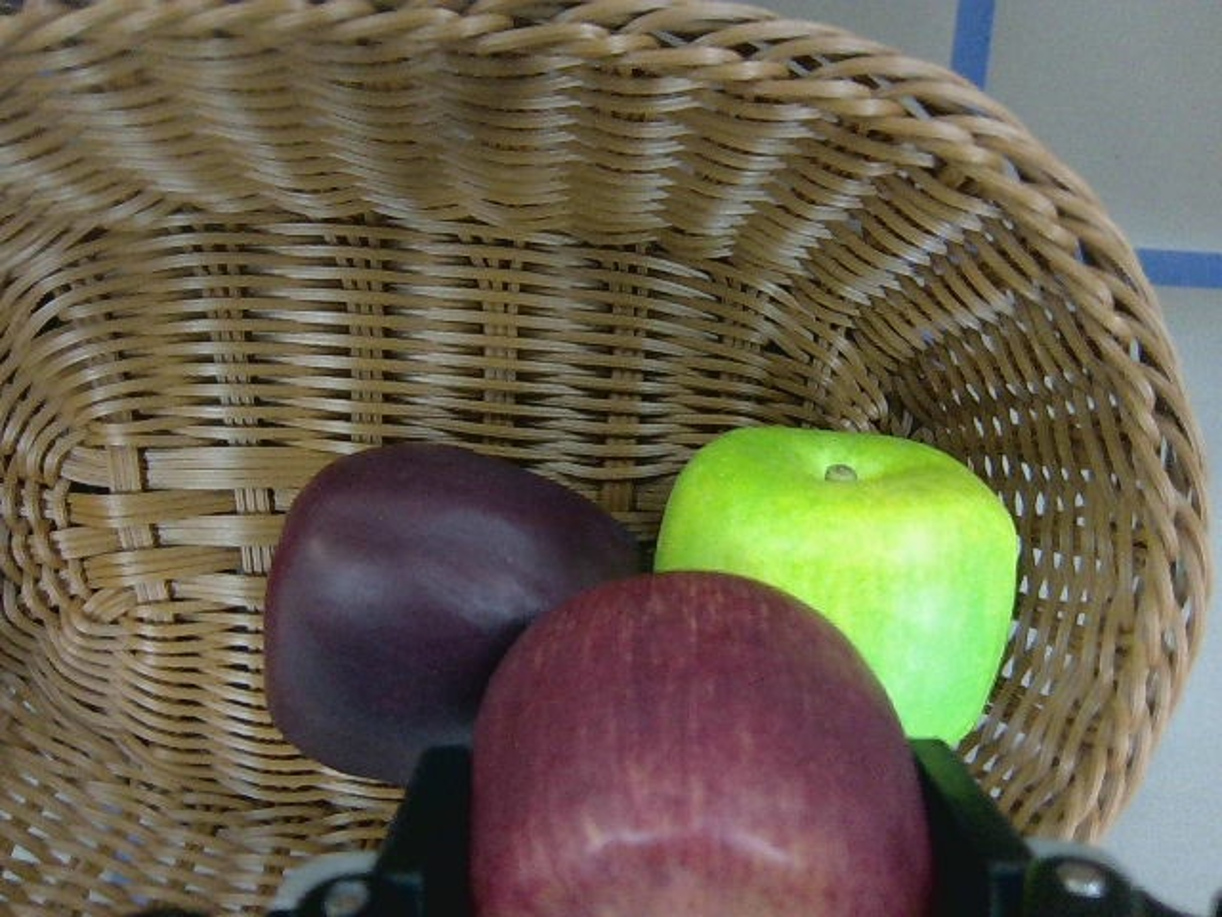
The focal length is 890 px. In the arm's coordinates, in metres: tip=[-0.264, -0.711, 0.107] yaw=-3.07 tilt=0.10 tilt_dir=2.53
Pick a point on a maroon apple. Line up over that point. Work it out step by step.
Maroon apple: pixel (690, 753)
Going straight down, the gripper lands at: (631, 604)
Gap right in the image ≈ -0.003 m
Gap up in the image ≈ 0.023 m, ignoring height (the point only appears below the landing spot because of the viewpoint)
Image right, in the arm's axes = (cos(yaw), sin(yaw)) = (cos(-3.07), sin(-3.07)) = (-0.997, -0.072)
Image up, in the arm's axes = (-sin(yaw), cos(yaw)) = (0.072, -0.997)
Move = gap right × image right + gap up × image up = -0.003 × (-0.997, -0.072) + 0.023 × (0.072, -0.997) = (0.005, -0.023) m
Goal = tip + move = (-0.264, -0.711) + (0.005, -0.023) = (-0.259, -0.734) m
Distance to move = √(0.005² + (-0.023)²) = 0.024 m
Lined up before the move (within 0.02 m)? 0.024 ≥ 0.02, so no
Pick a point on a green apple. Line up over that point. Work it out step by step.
Green apple: pixel (871, 526)
Going straight down, the gripper lands at: (631, 604)
Gap right in the image ≈ 0.043 m
Gap up in the image ≈ 0.039 m
Image right, in the arm's axes = (cos(yaw), sin(yaw)) = (cos(-3.07), sin(-3.07)) = (-0.997, -0.072)
Image up, in the arm's axes = (-sin(yaw), cos(yaw)) = (0.072, -0.997)
Move = gap right × image right + gap up × image up = 0.043 × (-0.997, -0.072) + 0.039 × (0.072, -0.997) = (-0.040, -0.042) m
Goal = tip + move = (-0.264, -0.711) + (-0.040, -0.042) = (-0.304, -0.753) m
Distance to move = √((-0.040)² + (-0.042)²) = 0.058 m
Lined up before the move (within 0.02 m)? 0.058 ≥ 0.02, so no
